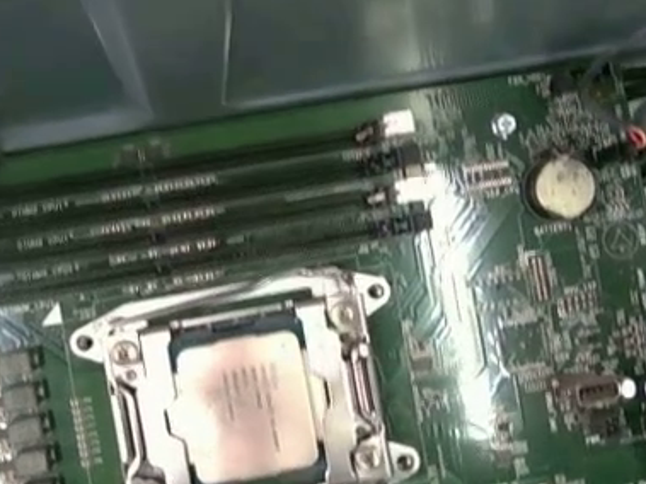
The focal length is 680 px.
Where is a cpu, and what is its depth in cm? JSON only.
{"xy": [246, 404], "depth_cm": 21.1}
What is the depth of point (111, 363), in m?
0.213
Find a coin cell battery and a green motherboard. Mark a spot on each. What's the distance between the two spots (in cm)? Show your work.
Coin cell battery: pixel (559, 184), depth ≈ 21.9 cm
Green motherboard: pixel (553, 326), depth ≈ 22.4 cm
Offset in the image plane ≈ 4.7 cm
Depth offset = 22.4 - 21.9 = 0.5 cm
Total distance = √(offset in the image plane² + depth offset²) = √(4.7² + 0.5²) = 4.7 cm
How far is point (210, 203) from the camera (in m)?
0.218
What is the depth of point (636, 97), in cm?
24.4
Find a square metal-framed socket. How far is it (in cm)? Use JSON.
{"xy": [125, 421], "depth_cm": 21.3}
